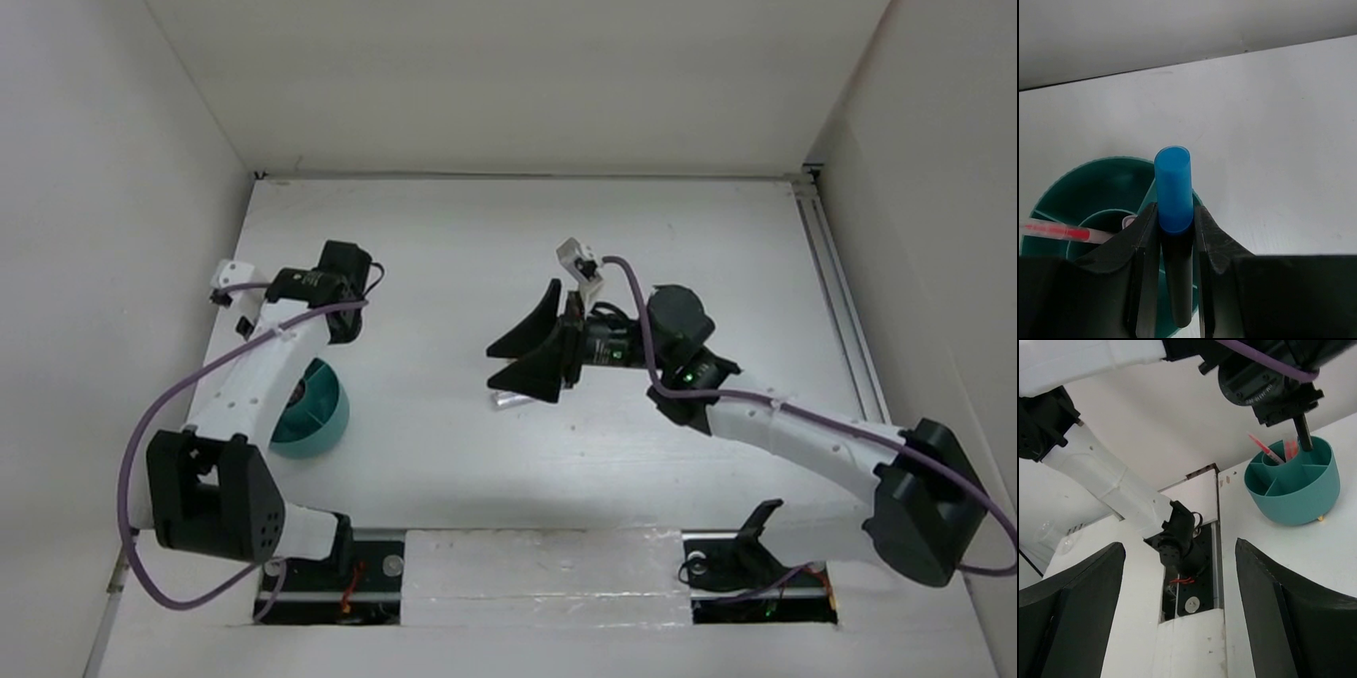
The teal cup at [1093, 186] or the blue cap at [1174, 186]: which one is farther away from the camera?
The teal cup lies farther out.
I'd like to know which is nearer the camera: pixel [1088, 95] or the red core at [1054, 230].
Looks like the red core at [1054, 230].
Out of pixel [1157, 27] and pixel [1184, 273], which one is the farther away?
Pixel [1157, 27].
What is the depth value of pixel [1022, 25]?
Pixel [1022, 25] sits about 28.4 cm away.
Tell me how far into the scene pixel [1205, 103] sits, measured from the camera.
That's 33.7 cm.
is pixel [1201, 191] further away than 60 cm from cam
No.
